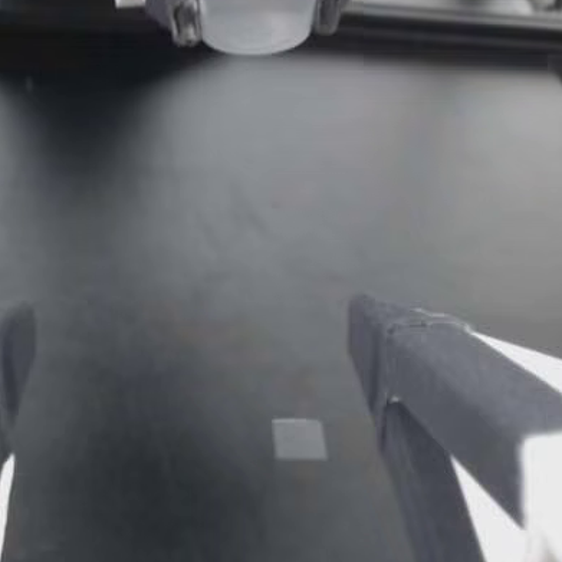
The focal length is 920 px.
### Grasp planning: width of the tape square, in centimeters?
Looks like 1.9 centimetres.

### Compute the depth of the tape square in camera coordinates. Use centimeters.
Roughly 33.2 centimetres from the viewpoint.

